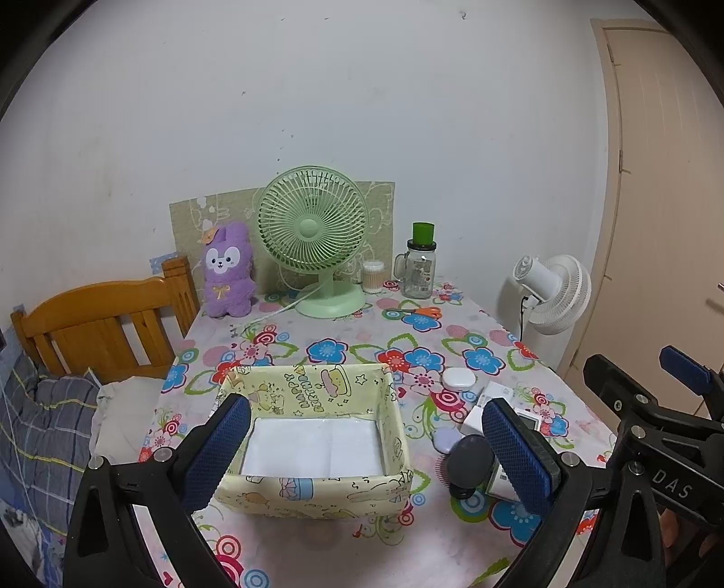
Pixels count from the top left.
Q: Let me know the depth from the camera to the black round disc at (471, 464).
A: 27.4 cm
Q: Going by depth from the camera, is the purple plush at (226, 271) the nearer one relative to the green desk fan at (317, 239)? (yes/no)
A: No
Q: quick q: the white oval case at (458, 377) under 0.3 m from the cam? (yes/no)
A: No
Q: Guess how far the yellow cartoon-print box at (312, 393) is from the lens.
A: 33.1 cm
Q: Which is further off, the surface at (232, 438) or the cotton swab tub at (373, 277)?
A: The cotton swab tub at (373, 277)
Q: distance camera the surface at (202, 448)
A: 7.1 cm
